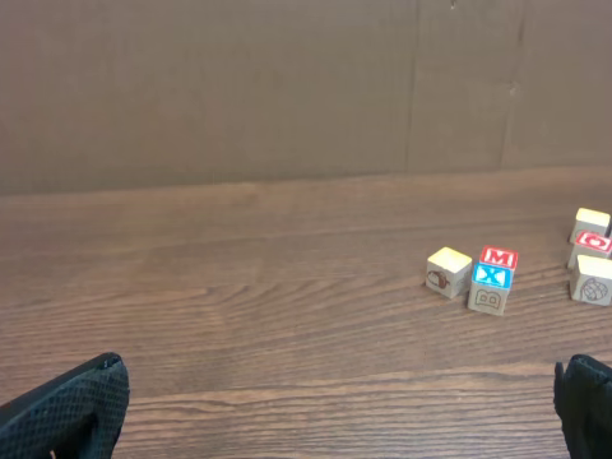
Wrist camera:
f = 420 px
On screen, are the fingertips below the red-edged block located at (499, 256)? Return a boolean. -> True.
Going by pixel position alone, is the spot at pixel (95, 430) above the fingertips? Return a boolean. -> False.
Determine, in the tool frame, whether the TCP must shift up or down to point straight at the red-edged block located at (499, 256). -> Move the gripper down.
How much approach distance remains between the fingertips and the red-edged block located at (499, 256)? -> 10.0 in in the pointing direction.
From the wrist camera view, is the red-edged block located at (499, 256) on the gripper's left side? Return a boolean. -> false
